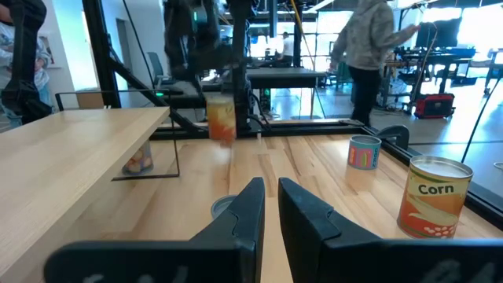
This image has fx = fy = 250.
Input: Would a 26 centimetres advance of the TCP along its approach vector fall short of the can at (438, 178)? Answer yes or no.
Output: no
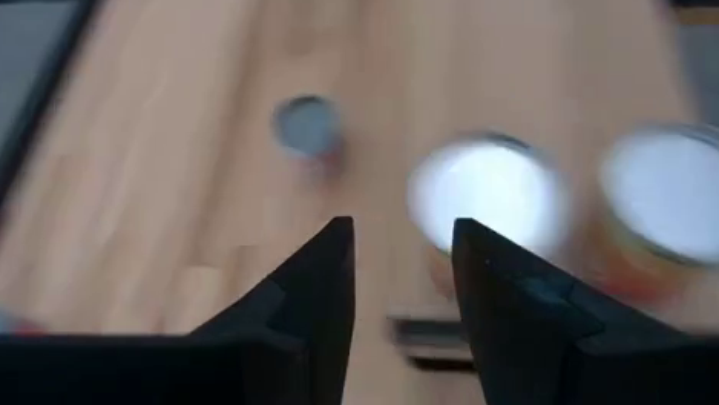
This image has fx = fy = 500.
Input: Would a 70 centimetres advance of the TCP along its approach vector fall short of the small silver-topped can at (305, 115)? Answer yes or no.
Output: no
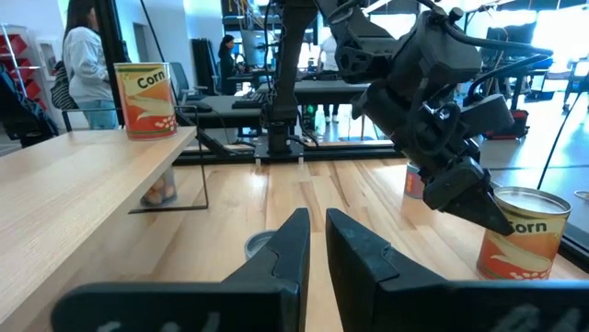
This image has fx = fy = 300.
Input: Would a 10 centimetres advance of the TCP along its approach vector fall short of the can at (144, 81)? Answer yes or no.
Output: yes
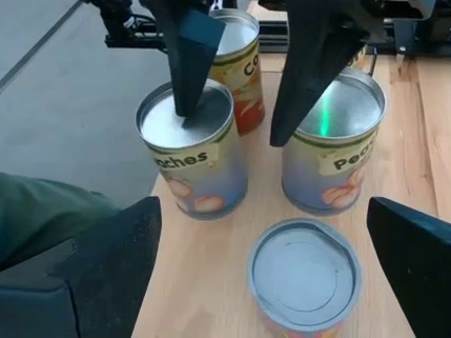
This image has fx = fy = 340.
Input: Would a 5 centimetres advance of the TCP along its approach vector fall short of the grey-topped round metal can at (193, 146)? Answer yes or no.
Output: yes
